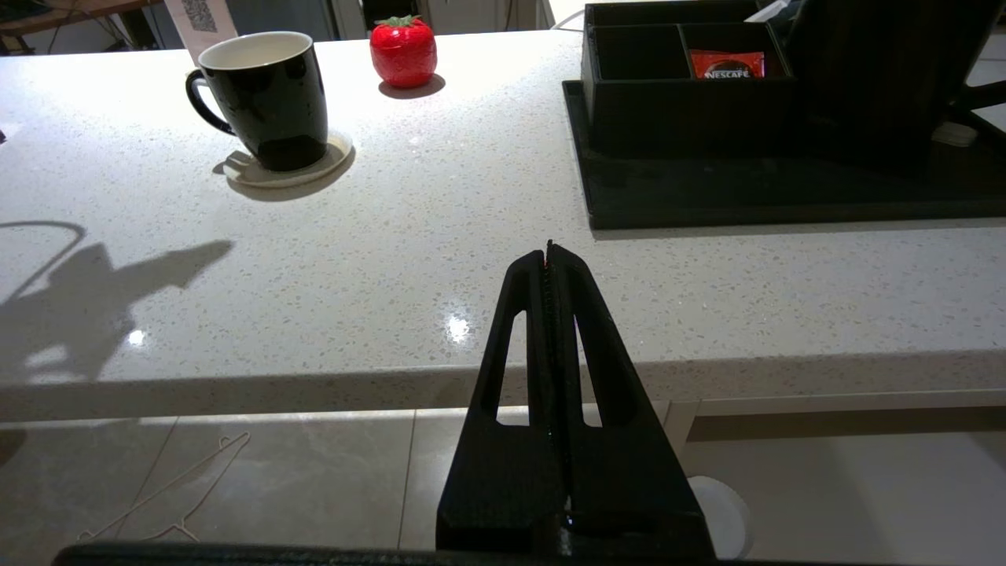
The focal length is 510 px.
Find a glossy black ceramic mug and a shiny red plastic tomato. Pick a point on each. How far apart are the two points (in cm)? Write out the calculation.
Glossy black ceramic mug: pixel (264, 99), depth ≈ 39.5 cm
Shiny red plastic tomato: pixel (402, 50), depth ≈ 53.7 cm
Gap across the image ≈ 13.1 cm
Depth gap = 53.7 - 39.5 = 14.2 cm
Total distance = √(gap across the image² + depth gap²) = √(13.1² + 14.2²) = 19.3 cm
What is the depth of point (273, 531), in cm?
104.2
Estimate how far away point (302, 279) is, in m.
0.34
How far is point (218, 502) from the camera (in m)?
1.09
